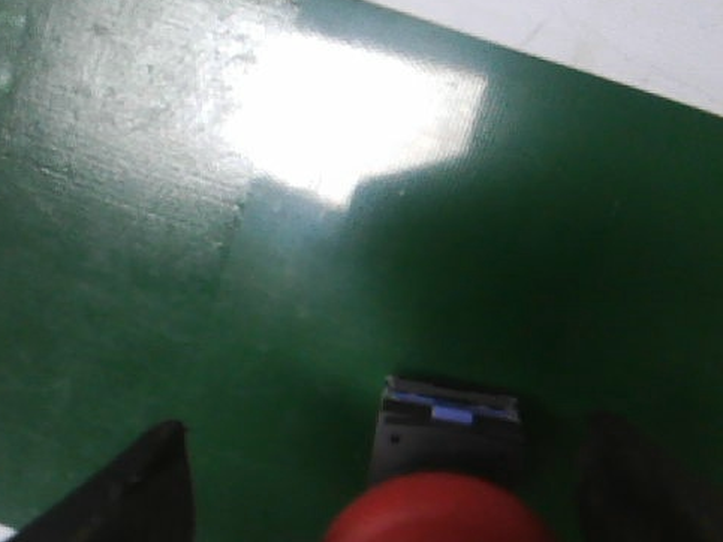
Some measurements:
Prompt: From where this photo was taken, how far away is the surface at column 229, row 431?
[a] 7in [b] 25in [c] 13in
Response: a

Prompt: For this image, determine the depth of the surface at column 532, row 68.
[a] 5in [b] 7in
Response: b

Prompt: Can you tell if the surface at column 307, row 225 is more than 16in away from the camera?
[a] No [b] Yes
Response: a

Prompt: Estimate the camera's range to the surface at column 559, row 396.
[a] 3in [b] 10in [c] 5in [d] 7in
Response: d

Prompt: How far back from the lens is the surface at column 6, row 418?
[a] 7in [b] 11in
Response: a

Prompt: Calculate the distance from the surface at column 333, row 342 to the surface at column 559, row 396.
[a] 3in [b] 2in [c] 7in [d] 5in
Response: b

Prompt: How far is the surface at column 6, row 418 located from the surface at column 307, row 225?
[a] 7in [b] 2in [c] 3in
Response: c

